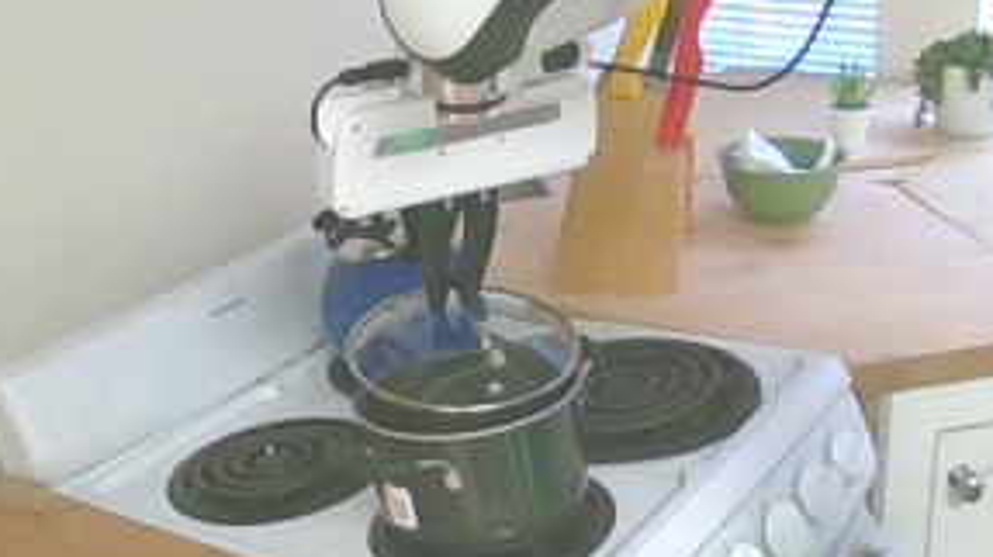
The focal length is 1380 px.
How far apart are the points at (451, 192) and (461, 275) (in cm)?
7.1
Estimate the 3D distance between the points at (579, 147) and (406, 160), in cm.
13.4
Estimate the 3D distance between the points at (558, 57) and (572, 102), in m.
0.04
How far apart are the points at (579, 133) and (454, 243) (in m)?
0.12
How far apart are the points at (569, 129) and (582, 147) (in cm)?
1.9
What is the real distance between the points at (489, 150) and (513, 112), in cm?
3.0
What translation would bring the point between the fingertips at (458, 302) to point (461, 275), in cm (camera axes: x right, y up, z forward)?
0.3, 1.9, -2.4
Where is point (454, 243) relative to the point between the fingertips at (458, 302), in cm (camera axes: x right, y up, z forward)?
-0.2, 4.0, -4.0
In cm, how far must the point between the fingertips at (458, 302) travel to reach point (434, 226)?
7.3
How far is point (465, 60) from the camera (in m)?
0.74
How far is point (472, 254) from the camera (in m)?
0.98
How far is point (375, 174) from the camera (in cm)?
90.1
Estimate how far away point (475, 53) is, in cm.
73.5
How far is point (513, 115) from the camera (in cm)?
93.3
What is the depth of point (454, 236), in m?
0.96
